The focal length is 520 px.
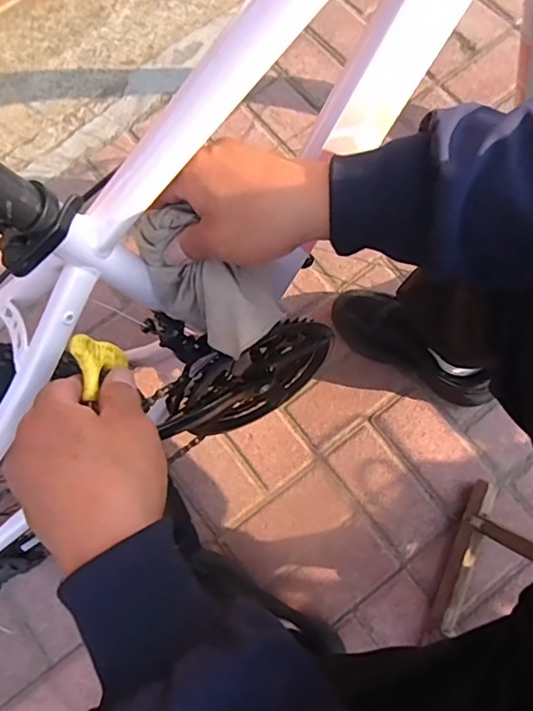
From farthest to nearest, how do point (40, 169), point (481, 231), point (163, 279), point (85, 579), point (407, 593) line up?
point (40, 169)
point (407, 593)
point (163, 279)
point (481, 231)
point (85, 579)

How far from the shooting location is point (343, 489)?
80.4 centimetres

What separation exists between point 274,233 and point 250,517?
0.553 meters

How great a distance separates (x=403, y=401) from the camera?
2.777 ft

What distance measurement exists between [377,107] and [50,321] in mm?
286

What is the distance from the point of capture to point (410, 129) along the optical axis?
974mm

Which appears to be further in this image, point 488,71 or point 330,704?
point 488,71

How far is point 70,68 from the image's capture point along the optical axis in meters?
1.036

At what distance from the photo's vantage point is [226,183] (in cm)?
34.1

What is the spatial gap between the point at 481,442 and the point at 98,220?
68.5 centimetres

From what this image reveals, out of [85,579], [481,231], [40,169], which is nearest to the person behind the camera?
[85,579]

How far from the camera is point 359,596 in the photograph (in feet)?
2.492

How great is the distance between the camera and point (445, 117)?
31.5cm

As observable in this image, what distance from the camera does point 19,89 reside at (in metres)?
1.019

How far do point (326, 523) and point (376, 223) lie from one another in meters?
0.565

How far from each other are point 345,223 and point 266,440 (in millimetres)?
534

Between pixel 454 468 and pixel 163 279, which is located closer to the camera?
pixel 163 279

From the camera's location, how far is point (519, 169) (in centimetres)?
30.0

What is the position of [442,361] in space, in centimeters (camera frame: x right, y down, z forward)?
(24.6, 1.1, 74.6)

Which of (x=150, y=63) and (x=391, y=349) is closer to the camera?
(x=391, y=349)

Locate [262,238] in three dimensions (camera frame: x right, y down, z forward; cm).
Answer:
(-0.3, -7.6, 35.0)

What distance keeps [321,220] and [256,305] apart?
0.293ft

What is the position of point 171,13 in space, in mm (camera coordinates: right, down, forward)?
(-193, -684, 1075)
